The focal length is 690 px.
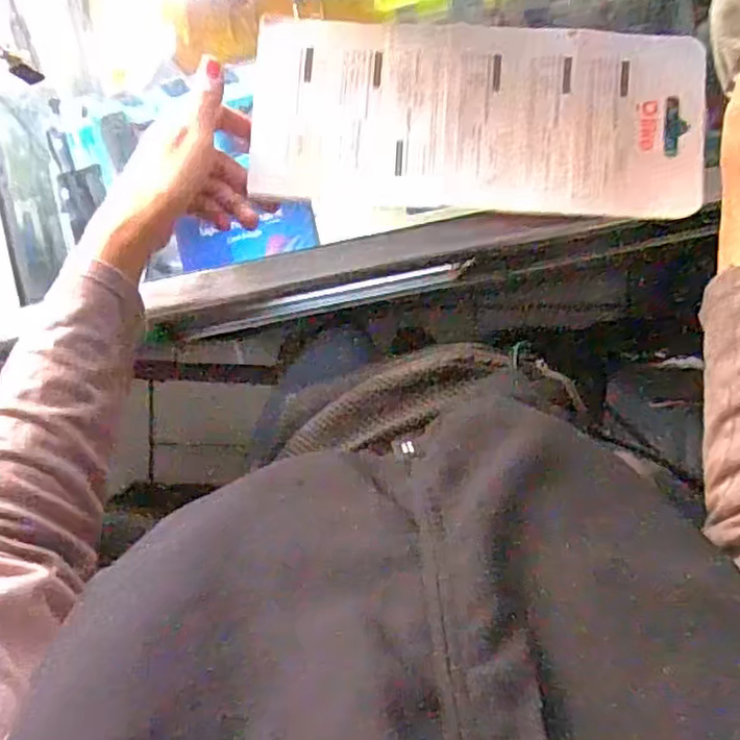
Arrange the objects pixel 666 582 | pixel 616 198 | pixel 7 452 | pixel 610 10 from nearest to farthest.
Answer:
pixel 666 582 → pixel 7 452 → pixel 616 198 → pixel 610 10

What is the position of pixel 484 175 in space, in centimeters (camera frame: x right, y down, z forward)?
(7.9, -13.5, 48.3)

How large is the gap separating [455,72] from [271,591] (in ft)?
1.261

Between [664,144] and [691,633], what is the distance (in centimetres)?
37.0

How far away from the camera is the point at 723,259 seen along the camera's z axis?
1.375 feet

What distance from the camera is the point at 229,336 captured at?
0.538m

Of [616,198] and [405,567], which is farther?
[616,198]

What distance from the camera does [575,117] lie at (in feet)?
1.588

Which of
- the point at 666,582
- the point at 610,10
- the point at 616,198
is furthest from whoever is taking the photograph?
the point at 610,10

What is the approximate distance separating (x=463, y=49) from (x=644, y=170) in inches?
5.97

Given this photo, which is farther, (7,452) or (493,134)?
(493,134)

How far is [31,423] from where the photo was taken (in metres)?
0.375

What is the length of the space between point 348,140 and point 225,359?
0.621ft

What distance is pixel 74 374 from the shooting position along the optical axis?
387 millimetres

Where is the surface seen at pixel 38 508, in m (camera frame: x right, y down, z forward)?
(-0.178, 0.074, 0.367)

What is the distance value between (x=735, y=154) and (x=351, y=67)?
0.256m

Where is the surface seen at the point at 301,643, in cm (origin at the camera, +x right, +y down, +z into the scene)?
(-2.2, 8.7, 21.9)

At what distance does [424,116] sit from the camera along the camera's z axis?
1.591ft

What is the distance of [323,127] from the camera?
0.490 meters

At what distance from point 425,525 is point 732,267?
0.253 metres

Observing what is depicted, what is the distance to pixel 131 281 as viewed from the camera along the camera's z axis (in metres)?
0.423

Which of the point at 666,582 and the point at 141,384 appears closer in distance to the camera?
the point at 666,582

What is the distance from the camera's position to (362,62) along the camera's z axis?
0.490 meters
